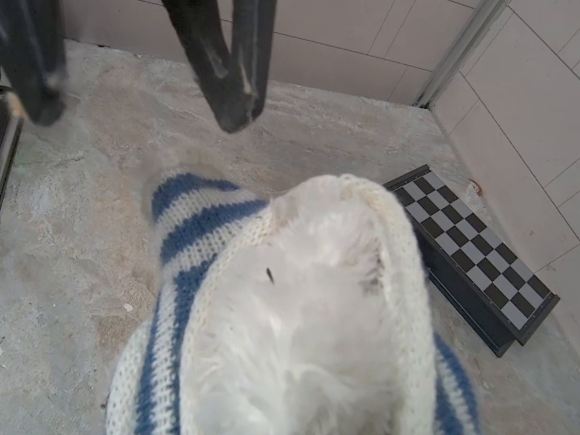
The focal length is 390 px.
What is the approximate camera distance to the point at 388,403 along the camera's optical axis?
8.8 centimetres

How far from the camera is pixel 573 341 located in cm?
58.9

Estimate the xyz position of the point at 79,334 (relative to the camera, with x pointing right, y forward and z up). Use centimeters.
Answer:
(-19.3, 33.5, -10.0)

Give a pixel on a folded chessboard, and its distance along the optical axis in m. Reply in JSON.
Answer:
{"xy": [472, 251], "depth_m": 0.551}

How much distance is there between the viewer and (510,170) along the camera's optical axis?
70.4cm

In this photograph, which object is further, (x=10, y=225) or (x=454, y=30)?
(x=454, y=30)

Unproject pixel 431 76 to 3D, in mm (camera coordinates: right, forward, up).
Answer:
(285, 851, 270)

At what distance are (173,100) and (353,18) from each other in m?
0.368

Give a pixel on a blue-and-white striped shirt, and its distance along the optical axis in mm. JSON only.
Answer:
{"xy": [192, 220], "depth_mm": 123}

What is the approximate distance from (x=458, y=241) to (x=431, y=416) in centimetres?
50.4

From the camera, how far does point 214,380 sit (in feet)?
0.281

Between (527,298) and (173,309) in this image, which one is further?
(527,298)

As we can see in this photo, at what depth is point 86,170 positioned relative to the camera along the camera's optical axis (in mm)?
442

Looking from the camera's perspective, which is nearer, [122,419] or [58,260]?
[122,419]

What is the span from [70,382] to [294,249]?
1.002ft

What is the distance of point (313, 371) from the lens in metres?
0.082

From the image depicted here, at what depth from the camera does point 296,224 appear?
4.34 inches

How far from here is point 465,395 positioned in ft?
0.339

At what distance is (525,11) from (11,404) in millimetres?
869
